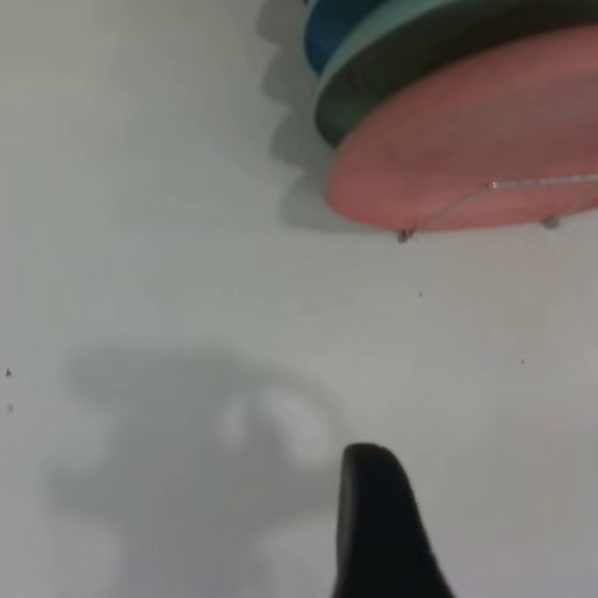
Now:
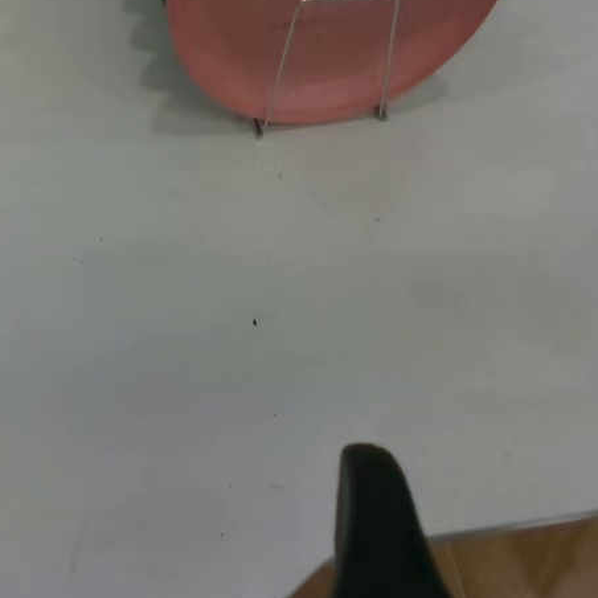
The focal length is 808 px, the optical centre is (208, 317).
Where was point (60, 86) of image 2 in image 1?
[175, 145]
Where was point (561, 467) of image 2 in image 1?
out of view
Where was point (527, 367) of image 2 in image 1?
out of view
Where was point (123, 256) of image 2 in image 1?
[242, 389]
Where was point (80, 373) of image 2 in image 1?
[190, 532]
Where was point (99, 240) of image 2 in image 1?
[216, 366]
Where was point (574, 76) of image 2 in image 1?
out of view
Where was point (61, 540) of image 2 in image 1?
out of view
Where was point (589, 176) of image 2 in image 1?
out of view
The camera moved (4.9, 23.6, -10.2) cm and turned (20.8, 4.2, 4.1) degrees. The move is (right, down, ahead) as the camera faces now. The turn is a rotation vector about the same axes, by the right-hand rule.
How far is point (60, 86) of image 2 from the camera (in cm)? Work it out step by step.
In image 1: (175, 145)
Lens distortion: small
With the camera's turn undone = (175, 145) rotated by (-20.8, -4.2, -4.1) degrees = (114, 447)
Disparity in y = 447 - 86 = 361 px
Pixels from centre = 447 - 317 = 130 px
Depth = (focal length * move down - pixels from centre * move ahead) / disparity = (808 * 23.6 - 130 * (-10.2)) / 361 = (19068.8 - (-1326)) / 361 = 20394.8 / 361 = 56.5 cm
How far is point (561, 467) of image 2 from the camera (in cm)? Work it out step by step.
In image 1: out of view, so can't triangulate
Estimated depth ≈ 44.2 cm
